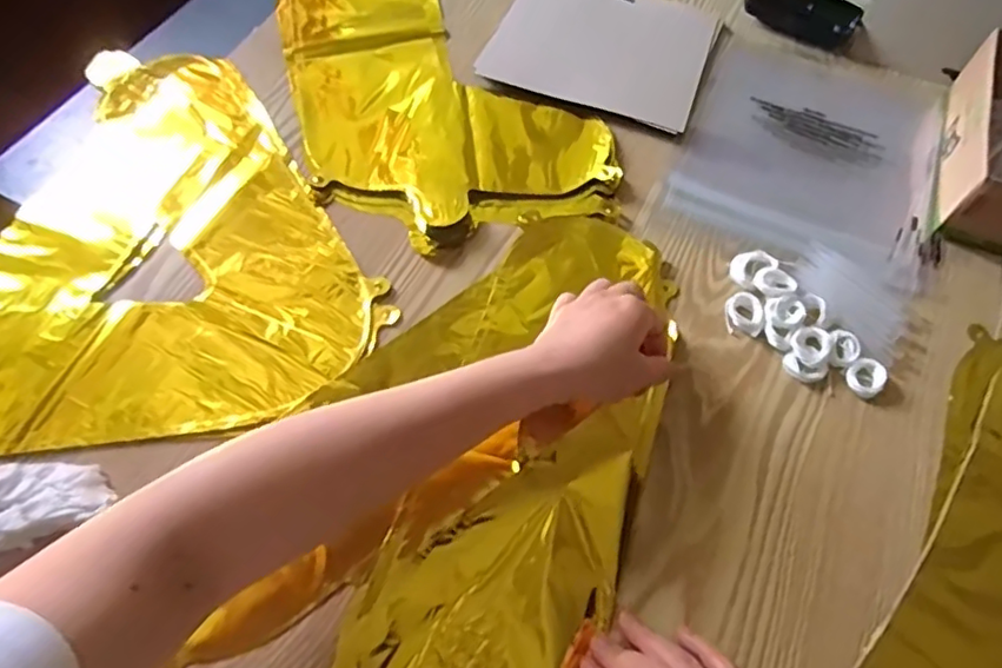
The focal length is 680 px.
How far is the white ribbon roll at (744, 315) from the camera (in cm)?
49.7
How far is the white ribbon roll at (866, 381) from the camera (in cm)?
47.3
